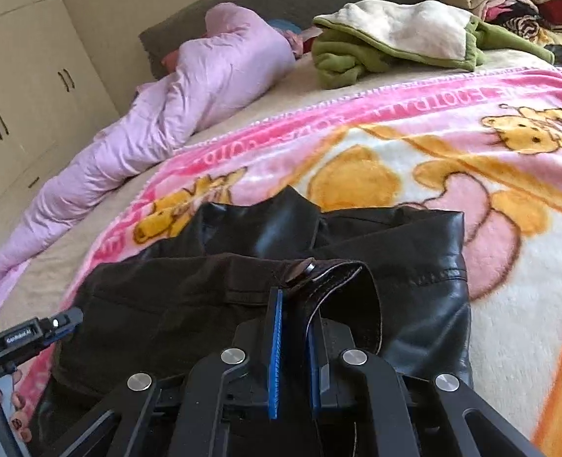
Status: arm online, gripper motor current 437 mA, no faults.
Find the distance between the spot at x=238, y=242 and the pink blanket at x=515, y=196. A rough figure will do.

30 cm.

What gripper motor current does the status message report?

The reported gripper motor current is 437 mA.

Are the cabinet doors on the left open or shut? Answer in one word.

Shut

Estimate the camera's range to the spot at x=246, y=291. A rough figure will do.

19 cm.

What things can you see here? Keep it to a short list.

Black garment, cartoon-print blanket, lilac bedding, green-and-cream fabric, cabinet, gripper

Does the camera see the spot at x=495, y=182 from a shorter distance than the lilac duvet at x=196, y=97? Write 1 for yes and 0 for no.

1

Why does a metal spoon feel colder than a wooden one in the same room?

Metal conducts heat away from your hand faster than wood does.

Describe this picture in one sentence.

A shiny black garment lies on a colourful cartoon-print blanket, with other bedding and fabric behind it and a dark gripper in the foreground.

From the camera's point of view, is the pink blanket at x=515, y=196 or the green-and-cream garment at x=393, y=39 farther away?

The green-and-cream garment.

